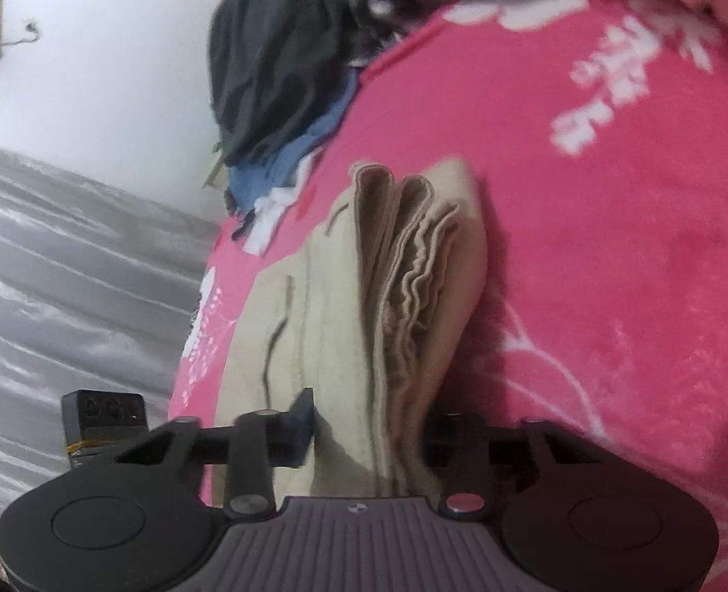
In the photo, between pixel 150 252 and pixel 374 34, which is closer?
pixel 374 34

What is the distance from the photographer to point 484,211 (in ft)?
0.56

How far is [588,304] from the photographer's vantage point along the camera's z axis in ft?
0.36

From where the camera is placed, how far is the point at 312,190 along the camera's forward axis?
1.371 feet

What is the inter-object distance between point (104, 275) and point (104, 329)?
22.9 centimetres

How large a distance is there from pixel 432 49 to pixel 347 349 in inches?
12.81

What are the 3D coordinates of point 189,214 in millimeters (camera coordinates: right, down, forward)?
(-822, -387, 1587)

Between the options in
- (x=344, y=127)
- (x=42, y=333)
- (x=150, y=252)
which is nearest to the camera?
(x=344, y=127)

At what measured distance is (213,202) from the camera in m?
1.66

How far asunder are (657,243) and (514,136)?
0.10m

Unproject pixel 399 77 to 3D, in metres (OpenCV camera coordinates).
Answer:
(0.037, -0.225, 0.333)

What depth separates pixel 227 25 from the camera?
0.44 m

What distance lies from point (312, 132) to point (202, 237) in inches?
51.68

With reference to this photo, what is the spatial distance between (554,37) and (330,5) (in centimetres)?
33.7

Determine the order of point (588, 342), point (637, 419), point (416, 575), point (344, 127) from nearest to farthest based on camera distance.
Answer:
point (416, 575), point (637, 419), point (588, 342), point (344, 127)

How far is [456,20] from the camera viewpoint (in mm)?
273

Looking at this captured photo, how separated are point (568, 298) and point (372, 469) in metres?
0.09

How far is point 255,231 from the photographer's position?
510 mm

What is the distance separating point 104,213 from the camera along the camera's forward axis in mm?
1325

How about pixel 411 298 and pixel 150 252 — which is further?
pixel 150 252

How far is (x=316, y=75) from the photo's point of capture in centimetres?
42.0

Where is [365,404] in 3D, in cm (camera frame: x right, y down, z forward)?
(0.0, 2.8, 9.4)

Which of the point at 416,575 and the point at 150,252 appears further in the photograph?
the point at 150,252
